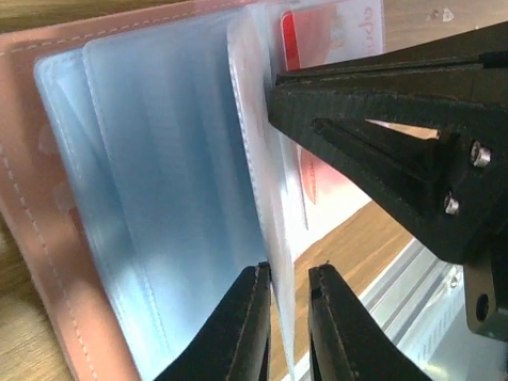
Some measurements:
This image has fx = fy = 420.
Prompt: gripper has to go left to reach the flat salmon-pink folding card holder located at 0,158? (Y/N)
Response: Y

